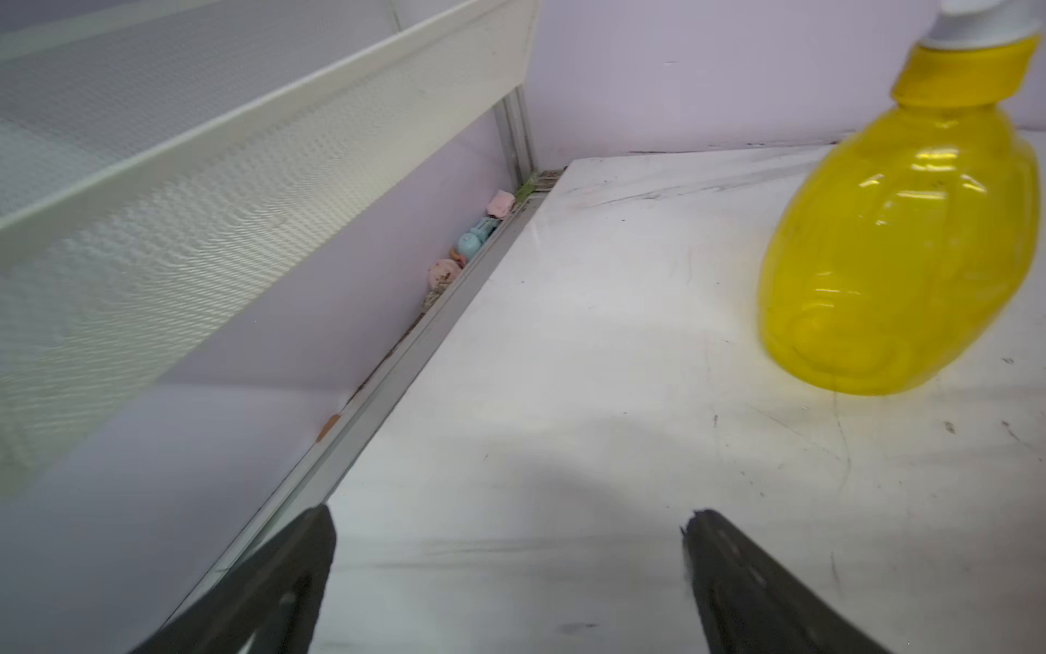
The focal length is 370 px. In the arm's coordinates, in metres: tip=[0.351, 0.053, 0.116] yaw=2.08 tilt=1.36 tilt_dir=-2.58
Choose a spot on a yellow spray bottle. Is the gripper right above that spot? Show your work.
Yellow spray bottle: pixel (902, 248)
Going straight down, the gripper lands at: (574, 633)
Gap right in the image ≈ 0.152 m
Gap up in the image ≈ 0.084 m
Image right, in the arm's axes = (cos(yaw), sin(yaw)) = (cos(2.08), sin(2.08)) = (-0.487, 0.873)
Image up, in the arm's axes = (-sin(yaw), cos(yaw)) = (-0.873, -0.487)
Move = gap right × image right + gap up × image up = 0.152 × (-0.487, 0.873) + 0.084 × (-0.873, -0.487) = (-0.147, 0.092) m
New position = tip + move = (0.351, 0.053) + (-0.147, 0.092) = (0.204, 0.145) m
Length of the move = √((-0.147)² + 0.092²) = 0.173 m
Lined up (within 0.02 m)? 0.173 ≥ 0.02, so no
